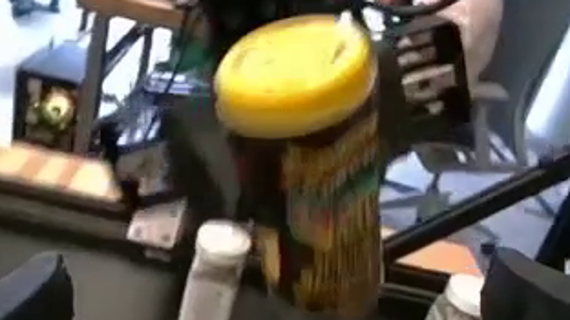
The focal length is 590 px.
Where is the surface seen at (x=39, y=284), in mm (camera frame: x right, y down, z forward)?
(-37, 19, 85)

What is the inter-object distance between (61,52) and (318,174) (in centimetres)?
222.9

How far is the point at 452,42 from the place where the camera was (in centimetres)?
29.4

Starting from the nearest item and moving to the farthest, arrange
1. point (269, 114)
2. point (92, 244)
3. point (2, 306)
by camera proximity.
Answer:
point (2, 306) → point (269, 114) → point (92, 244)

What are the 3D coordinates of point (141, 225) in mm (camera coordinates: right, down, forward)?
(-156, 71, 627)

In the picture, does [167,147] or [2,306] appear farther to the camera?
[167,147]

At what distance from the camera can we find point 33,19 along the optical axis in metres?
3.743

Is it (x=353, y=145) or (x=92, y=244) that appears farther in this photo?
(x=92, y=244)

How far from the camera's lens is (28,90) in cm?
194.7

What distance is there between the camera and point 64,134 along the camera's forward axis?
1980mm

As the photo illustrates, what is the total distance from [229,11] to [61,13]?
157.73 inches

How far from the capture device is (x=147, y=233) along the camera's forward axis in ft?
2.042

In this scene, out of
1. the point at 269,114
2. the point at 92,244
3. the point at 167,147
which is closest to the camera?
the point at 269,114

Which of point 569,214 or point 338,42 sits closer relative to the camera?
point 338,42

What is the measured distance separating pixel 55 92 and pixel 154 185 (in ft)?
5.870

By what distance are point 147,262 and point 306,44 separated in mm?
463

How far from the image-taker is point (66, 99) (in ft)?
6.373

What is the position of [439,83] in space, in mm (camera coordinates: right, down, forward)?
(72, -36, 292)

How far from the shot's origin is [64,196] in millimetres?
651

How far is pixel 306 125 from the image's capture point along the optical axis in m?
0.180

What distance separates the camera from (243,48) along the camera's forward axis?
199 mm

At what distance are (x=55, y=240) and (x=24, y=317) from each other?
0.561m

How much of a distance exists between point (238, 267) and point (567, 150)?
1.143ft
